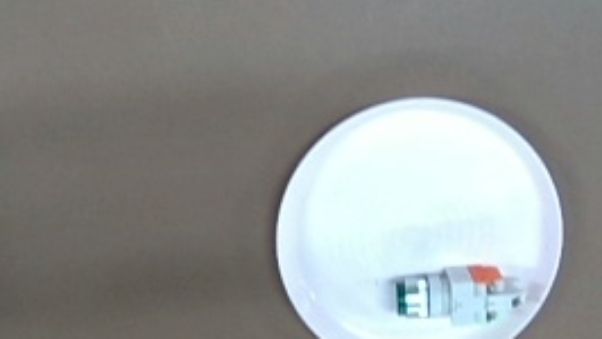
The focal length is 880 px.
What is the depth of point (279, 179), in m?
0.580
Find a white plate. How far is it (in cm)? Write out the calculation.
Location: (419, 184)
Endpoints: (277, 236), (562, 236)
Apparent size = 562 − 277 = 285 px
Actual size ≈ 18.7 cm
Distance from the camera = focal length × actual size / apparent size = 880 × 18.7 / 285 = 57.7 cm
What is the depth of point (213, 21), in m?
0.552
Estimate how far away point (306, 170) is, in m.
0.567
